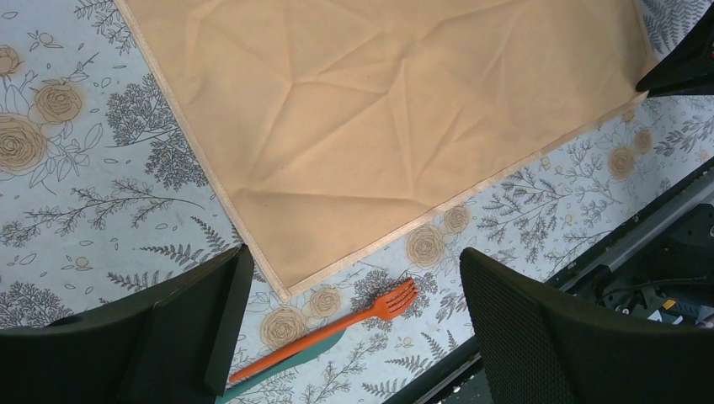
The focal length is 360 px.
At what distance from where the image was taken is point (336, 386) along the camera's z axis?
12.73 inches

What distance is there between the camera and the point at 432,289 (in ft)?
1.137

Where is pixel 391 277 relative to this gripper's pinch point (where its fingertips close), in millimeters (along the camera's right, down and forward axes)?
(33, 47, 185)

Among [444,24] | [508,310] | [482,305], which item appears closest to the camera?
[508,310]

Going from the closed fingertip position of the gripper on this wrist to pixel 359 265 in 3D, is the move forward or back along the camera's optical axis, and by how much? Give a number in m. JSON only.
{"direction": "forward", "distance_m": 0.175}

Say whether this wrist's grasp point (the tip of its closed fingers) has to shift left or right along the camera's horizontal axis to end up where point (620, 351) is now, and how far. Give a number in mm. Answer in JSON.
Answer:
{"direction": "right", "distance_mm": 44}

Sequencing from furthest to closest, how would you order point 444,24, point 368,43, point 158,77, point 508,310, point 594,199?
point 594,199 → point 444,24 → point 368,43 → point 158,77 → point 508,310

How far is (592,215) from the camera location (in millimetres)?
401

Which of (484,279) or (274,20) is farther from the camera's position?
(274,20)

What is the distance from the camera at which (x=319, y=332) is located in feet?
1.025

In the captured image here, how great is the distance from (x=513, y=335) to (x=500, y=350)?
0.012m

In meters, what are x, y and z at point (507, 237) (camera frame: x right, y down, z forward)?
(0.152, 0.033, 0.369)

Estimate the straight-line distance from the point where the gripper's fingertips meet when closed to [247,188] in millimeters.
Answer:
172

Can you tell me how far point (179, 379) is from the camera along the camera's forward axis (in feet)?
0.298

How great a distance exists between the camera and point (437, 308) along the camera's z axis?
349mm

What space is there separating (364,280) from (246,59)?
8.32 inches

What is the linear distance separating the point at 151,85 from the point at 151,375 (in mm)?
255

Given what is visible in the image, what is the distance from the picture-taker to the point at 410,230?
336 mm

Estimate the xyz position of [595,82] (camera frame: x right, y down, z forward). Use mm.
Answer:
(260, -136, 393)

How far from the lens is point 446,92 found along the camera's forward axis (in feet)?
1.119

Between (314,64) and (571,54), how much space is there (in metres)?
0.277

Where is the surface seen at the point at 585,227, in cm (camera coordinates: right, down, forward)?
(25.1, 2.4, 39.8)

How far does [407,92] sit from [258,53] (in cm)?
13.3

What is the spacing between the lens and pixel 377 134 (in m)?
0.323

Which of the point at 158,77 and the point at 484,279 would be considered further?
the point at 158,77

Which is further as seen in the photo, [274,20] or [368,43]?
[368,43]

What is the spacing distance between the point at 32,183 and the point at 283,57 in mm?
203
